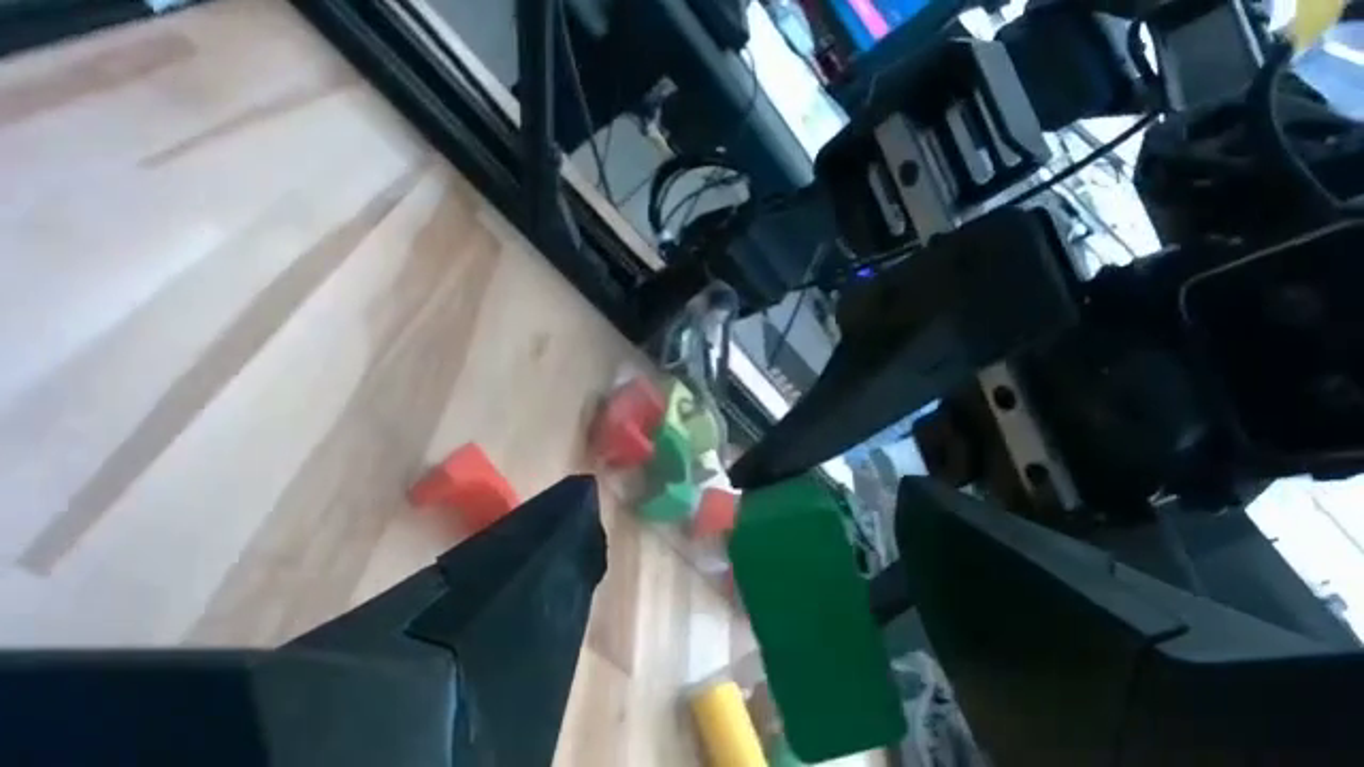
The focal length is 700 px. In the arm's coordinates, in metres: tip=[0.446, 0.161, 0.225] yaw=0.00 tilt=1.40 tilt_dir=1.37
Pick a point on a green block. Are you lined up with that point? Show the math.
Green block: at (798, 578)
Going straight down, the gripper lands at: (762, 503)
Offset right in the image ≈ -0.005 m, after correcting for the viewing angle (in raw pixels, the point is right of the landing spot)
Offset up in the image ≈ -0.022 m
Image right, in the arm's axes = (cos(yaw), sin(yaw)) = (cos(0.00), sin(0.00)) = (1.000, 0.000)
Image up, in the arm's axes = (-sin(yaw), cos(yaw)) = (0.000, 1.000)
Move = offset right × image right + offset up × image up = -0.005 × (1.000, 0.000) + (-0.022) × (0.000, 1.000) = (-0.005, -0.022) m
Goal = tip + move = (0.446, 0.161) + (-0.005, -0.022) = (0.441, 0.139) m
Length of the move = √((-0.005)² + (-0.022)²) = 0.023 m
Lined up (within 0.02 m)? 0.023 ≥ 0.02, so no
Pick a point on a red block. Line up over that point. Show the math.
Red block: at (465, 486)
Going straight down, the gripper lands at: (762, 503)
Offset right in the image ≈ 0.043 m, after correcting for the viewing angle (in raw pixels, the point is left of the landing spot)
Offset up in the image ≈ 0.170 m
Image right, in the arm's axes = (cos(yaw), sin(yaw)) = (cos(0.00), sin(0.00)) = (1.000, 0.000)
Image up, in the arm's axes = (-sin(yaw), cos(yaw)) = (0.000, 1.000)
Move = offset right × image right + offset up × image up = 0.043 × (1.000, 0.000) + 0.170 × (0.000, 1.000) = (0.043, 0.170) m
Goal = tip + move = (0.446, 0.161) + (0.043, 0.170) = (0.489, 0.331) m
Length of the move = √(0.043² + 0.170²) = 0.175 m
Lined up before moving (within 0.02 m)? 0.175 ≥ 0.02, so no
